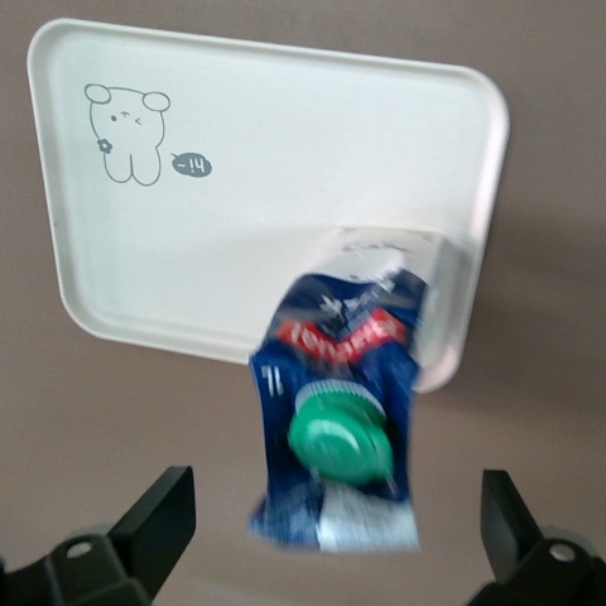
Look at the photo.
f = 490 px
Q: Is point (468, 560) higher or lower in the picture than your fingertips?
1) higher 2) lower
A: 2) lower
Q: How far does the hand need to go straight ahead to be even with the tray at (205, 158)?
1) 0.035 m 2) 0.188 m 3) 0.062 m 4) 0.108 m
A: 2) 0.188 m
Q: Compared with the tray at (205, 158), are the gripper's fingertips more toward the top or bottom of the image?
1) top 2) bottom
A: 2) bottom
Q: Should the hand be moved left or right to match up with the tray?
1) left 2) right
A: 1) left
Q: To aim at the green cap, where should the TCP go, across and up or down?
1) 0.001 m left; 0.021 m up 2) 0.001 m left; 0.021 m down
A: 1) 0.001 m left; 0.021 m up
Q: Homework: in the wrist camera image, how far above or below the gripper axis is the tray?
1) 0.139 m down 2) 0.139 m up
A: 2) 0.139 m up
